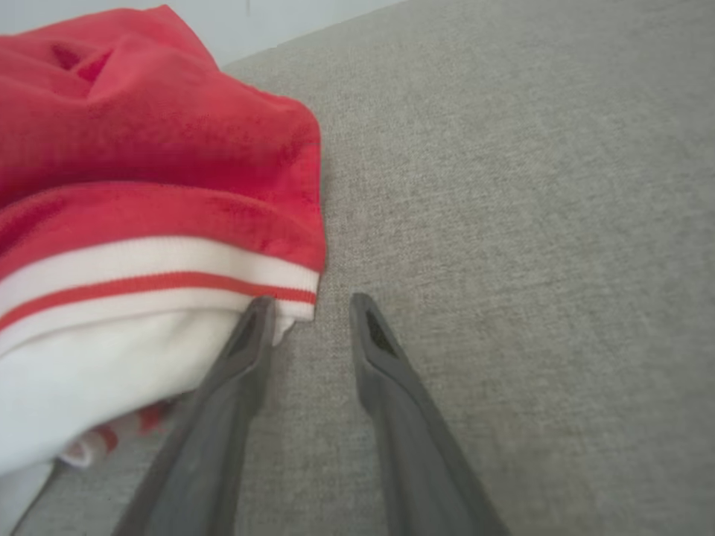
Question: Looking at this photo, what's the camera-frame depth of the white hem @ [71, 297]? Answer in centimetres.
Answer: Its depth is about 6.9 cm.

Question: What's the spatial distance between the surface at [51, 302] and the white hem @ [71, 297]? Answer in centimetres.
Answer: Somewhere around 0.4 cm.

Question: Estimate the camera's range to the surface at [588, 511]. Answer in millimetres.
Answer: 67 mm.

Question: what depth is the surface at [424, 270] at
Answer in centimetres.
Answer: Roughly 10.4 cm.

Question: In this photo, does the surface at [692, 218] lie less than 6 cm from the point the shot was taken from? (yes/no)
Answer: no

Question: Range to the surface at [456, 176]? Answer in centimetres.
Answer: The surface at [456, 176] sits about 12.3 cm away.

